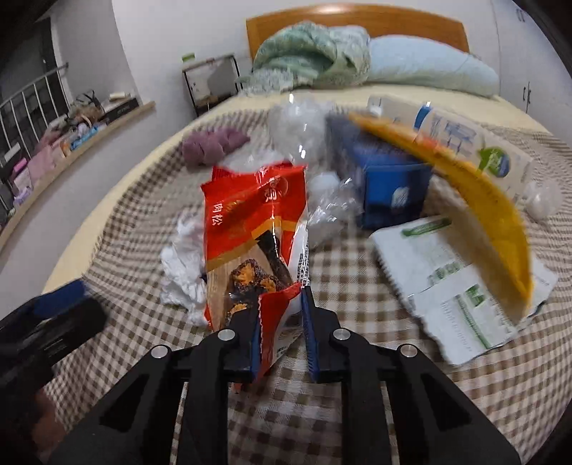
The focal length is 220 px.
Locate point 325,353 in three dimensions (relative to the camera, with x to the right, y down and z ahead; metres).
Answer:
(0.014, 0.041, 0.069)

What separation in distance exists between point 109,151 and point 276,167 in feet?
3.99

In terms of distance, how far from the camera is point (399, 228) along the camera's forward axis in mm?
152

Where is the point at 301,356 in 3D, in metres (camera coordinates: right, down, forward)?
(0.009, 0.072, 0.119)

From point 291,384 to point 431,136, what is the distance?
261mm

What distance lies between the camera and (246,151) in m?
0.34

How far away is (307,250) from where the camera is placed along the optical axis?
0.14 meters

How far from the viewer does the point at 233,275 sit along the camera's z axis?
5.09 inches

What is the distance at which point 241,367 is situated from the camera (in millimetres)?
62

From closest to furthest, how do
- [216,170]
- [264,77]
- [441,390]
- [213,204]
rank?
[441,390] < [213,204] < [216,170] < [264,77]

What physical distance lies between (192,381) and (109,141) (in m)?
1.31

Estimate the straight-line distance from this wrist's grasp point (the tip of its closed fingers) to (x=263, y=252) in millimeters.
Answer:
31

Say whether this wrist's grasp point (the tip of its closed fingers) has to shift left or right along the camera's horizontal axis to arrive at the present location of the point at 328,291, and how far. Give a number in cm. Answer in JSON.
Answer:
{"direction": "right", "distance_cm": 2.8}

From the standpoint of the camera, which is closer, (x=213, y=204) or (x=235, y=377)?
(x=235, y=377)

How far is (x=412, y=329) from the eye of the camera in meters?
0.11

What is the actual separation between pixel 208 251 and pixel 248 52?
1.78m

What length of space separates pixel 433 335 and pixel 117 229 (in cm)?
39.6

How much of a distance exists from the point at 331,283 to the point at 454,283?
90 millimetres

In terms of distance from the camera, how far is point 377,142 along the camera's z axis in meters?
0.17

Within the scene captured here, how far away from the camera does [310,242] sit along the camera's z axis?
175mm

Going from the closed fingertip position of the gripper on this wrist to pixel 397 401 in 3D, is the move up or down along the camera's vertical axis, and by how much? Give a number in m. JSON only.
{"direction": "down", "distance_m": 0.018}

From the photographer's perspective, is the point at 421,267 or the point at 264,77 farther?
the point at 264,77

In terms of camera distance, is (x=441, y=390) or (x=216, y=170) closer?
(x=441, y=390)

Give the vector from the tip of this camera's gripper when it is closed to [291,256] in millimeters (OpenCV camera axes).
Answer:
(2, -24, 6)

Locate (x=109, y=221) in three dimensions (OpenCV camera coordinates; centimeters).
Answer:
(-27.5, -2.4, 26.2)

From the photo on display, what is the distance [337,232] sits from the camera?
182 millimetres

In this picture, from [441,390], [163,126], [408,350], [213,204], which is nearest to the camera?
[441,390]
